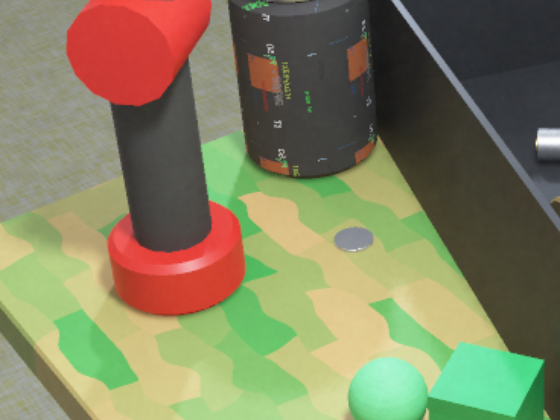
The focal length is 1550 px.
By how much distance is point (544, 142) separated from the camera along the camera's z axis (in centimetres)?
94.3

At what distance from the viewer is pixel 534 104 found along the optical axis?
1.02m

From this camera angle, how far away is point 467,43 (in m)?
1.04

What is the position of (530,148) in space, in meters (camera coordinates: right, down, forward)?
(0.158, -0.039, 0.971)

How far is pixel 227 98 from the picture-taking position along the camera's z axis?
2.82m

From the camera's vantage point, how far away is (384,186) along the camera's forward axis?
0.96m

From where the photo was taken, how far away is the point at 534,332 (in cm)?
76.1

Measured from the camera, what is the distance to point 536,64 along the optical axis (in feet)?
3.47

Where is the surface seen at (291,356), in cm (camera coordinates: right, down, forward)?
(0.6, 7.8, 82.6)

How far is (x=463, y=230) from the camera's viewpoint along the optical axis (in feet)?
2.79

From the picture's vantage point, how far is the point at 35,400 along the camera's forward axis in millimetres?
2157

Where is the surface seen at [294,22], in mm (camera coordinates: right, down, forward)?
(9, -109, 904)
